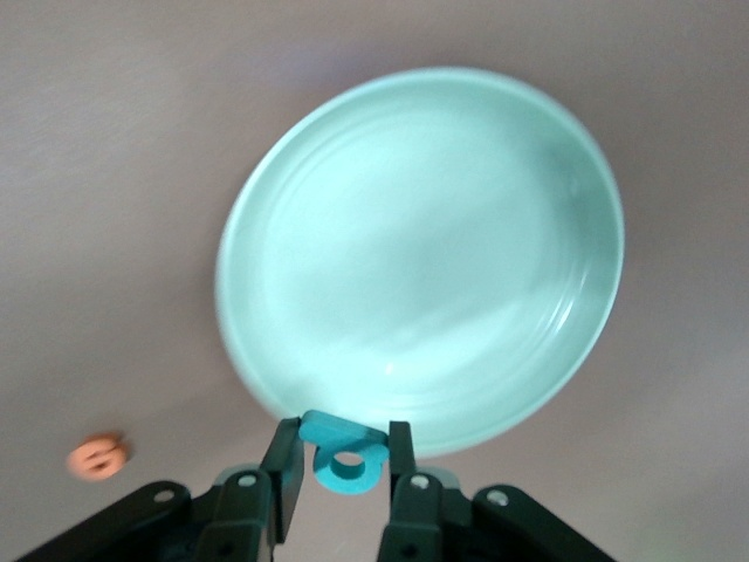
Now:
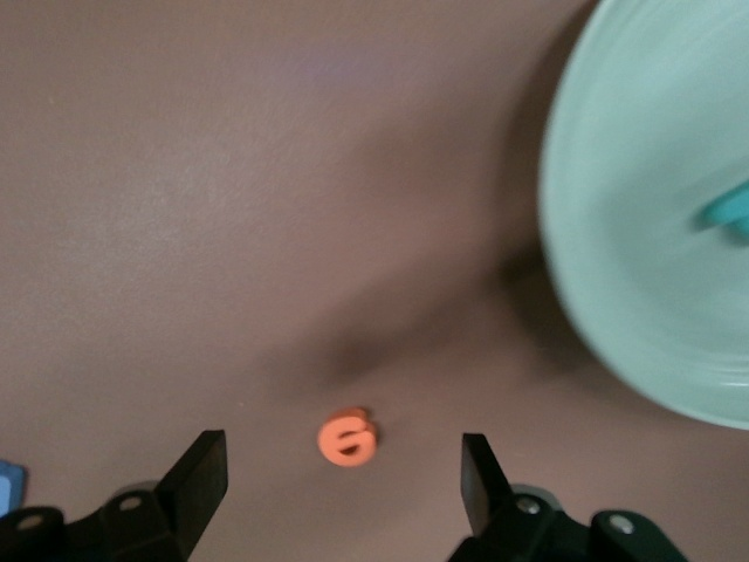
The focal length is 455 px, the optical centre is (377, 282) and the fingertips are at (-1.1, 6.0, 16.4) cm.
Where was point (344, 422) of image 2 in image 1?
[92, 445]
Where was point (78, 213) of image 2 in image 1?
out of view
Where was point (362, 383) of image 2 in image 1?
[111, 410]
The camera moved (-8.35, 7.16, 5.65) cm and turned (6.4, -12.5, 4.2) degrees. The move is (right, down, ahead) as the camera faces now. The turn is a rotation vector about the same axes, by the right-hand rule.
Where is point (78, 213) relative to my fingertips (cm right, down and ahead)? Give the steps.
Match in image 1: out of view, so can't triangulate
Depth by eye ≈ 19.1 cm
Right of the camera = (x - centre x) × depth / focal length = (78 - 377) × 19.1 / 455 = -12.6 cm
Down from the camera = (y - centre y) × depth / focal length = (213 - 282) × 19.1 / 455 = -2.9 cm
From the fingertips = (right, down, depth) - fingertips = (-12.6, -2.9, 19.1) - (-1.1, 6.0, 16.4) = (-11.5, -8.9, 2.7) cm
Between the fingers? no
